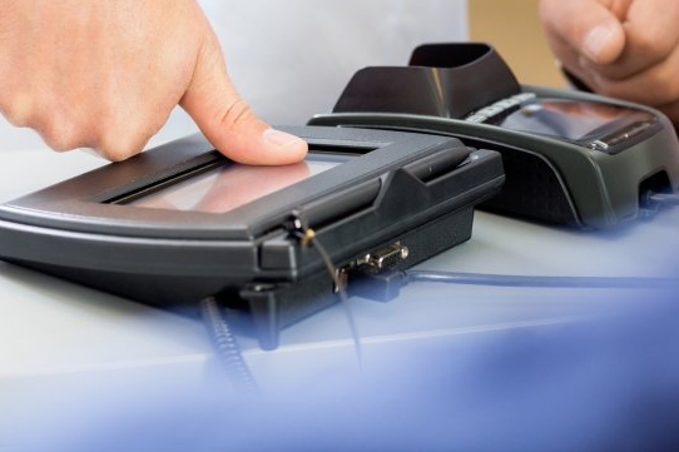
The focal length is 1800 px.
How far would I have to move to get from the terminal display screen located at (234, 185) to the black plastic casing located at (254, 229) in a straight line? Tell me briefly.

Just about 68 millimetres.

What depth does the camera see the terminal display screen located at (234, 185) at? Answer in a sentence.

That's 729 millimetres.

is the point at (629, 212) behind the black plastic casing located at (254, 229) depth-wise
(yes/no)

Yes

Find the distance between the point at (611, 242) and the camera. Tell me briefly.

774 millimetres from the camera.

